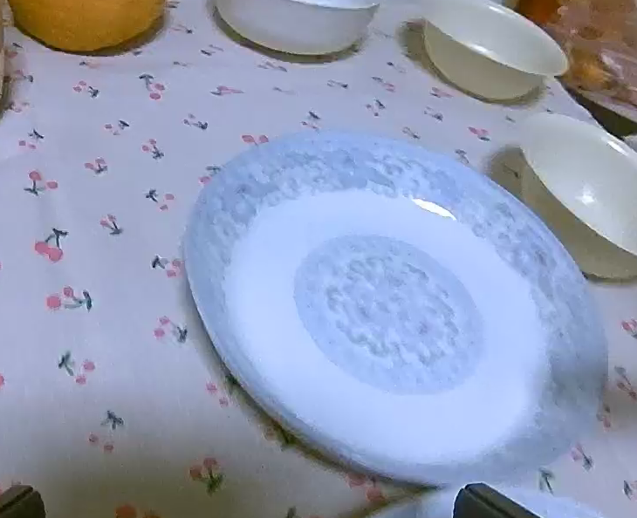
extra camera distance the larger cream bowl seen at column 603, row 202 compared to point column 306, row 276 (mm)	105
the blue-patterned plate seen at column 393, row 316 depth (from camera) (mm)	260
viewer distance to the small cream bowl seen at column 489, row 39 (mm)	468
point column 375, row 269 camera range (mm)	276
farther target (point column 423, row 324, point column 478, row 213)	point column 478, row 213
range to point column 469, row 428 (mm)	234
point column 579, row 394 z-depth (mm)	235
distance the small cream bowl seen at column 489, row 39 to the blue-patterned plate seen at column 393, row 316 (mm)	302
